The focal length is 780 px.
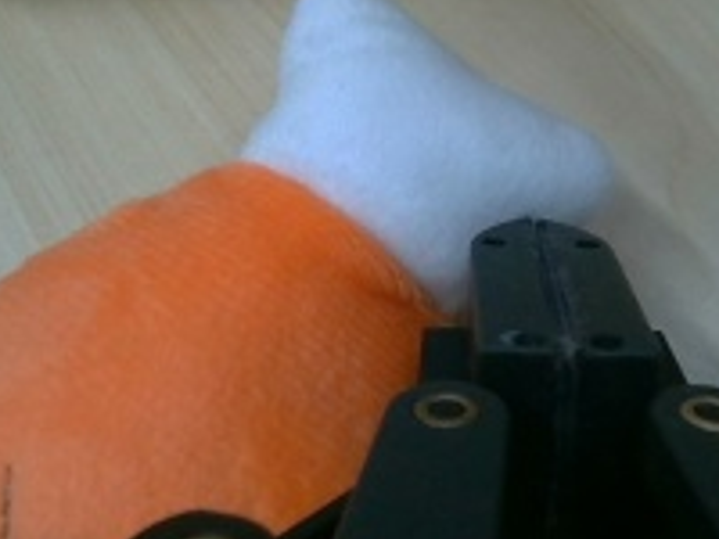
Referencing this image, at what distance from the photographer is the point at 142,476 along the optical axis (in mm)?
75

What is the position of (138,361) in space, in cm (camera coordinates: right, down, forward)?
(-2.6, 1.1, 10.0)

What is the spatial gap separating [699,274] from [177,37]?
0.373 ft

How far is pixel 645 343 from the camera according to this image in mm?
74

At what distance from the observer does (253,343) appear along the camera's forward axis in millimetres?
102

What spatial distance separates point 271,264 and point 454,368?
33 millimetres

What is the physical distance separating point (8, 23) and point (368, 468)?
153mm

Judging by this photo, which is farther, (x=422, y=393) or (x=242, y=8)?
(x=242, y=8)

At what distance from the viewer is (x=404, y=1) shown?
15.8 cm

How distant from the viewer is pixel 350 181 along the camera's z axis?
9.7 cm

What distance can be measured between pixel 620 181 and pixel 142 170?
9.0 centimetres

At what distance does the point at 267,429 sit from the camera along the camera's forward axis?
8.0cm

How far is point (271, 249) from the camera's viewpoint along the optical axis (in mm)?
107

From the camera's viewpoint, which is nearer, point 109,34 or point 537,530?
point 537,530

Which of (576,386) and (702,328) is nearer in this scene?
(576,386)

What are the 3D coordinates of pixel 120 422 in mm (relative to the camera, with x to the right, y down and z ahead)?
(-25, 16, 88)

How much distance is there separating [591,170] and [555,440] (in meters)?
0.056

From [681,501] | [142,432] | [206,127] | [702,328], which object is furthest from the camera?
[206,127]

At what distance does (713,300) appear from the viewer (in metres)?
0.123

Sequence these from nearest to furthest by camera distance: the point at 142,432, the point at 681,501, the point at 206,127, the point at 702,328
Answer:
the point at 681,501 < the point at 142,432 < the point at 702,328 < the point at 206,127

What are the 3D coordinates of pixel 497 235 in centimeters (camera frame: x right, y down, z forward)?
(1.8, -0.5, 10.1)

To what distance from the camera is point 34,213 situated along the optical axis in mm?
156

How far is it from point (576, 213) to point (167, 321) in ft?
0.201
